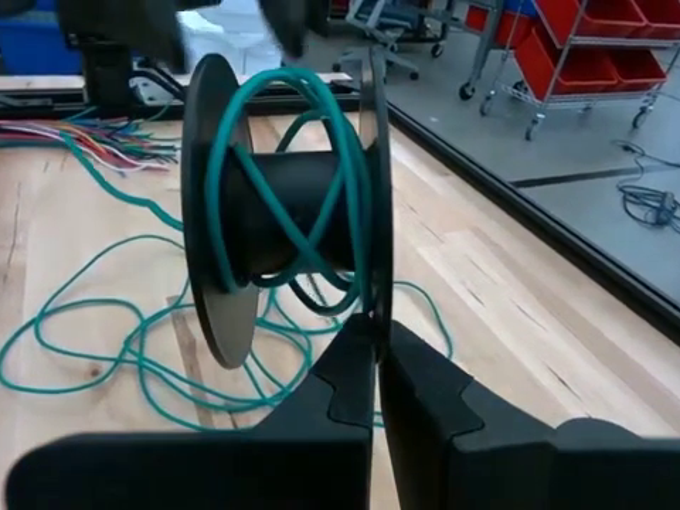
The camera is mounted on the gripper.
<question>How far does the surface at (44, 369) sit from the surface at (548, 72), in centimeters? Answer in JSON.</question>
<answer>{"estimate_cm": 309.8}</answer>
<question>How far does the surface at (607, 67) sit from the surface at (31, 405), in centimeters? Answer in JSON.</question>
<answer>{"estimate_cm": 350.1}</answer>
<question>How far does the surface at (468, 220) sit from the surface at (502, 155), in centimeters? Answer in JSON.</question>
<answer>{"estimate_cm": 236.0}</answer>
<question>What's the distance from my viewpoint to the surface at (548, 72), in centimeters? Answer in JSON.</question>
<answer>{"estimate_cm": 275.7}</answer>
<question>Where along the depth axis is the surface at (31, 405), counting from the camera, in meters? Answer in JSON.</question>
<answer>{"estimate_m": 0.250}</answer>
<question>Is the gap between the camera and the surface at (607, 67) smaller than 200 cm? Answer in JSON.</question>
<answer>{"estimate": false}</answer>
